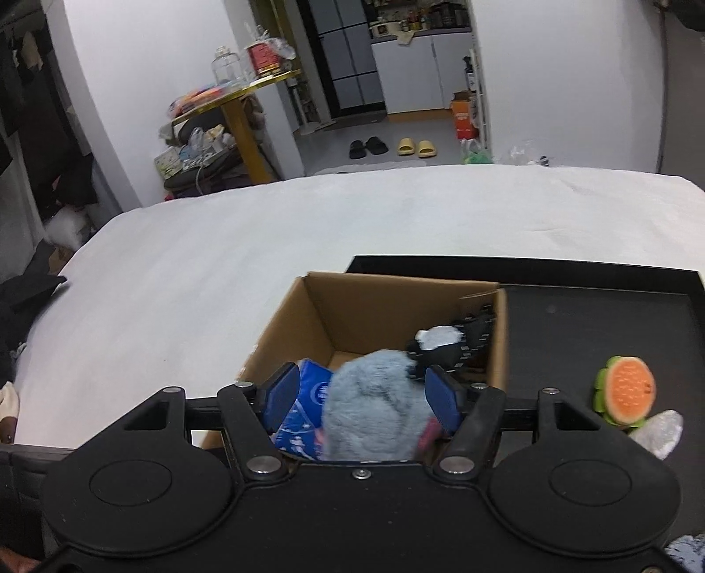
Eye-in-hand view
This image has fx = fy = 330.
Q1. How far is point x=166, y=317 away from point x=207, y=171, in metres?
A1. 1.052 m

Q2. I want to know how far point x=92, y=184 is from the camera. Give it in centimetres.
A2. 144.3 cm

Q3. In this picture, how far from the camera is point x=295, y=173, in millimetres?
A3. 1837 mm

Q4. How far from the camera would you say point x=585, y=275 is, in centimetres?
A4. 27.7 cm

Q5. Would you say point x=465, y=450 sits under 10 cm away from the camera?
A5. Yes

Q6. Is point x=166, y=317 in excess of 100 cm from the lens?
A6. No

